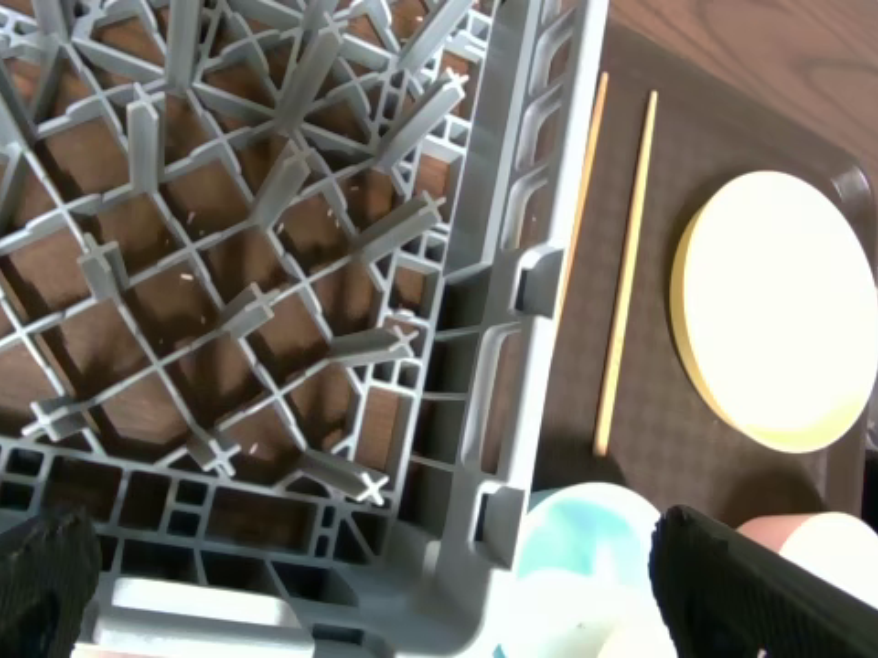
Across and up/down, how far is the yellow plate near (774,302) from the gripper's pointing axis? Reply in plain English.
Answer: Shift 28.3cm right and 9.0cm down.
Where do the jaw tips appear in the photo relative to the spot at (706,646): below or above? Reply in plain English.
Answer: The jaw tips appear above the spot at (706,646) in the photo.
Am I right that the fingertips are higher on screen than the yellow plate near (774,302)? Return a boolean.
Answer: False.
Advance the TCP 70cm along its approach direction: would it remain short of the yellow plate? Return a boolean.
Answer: false
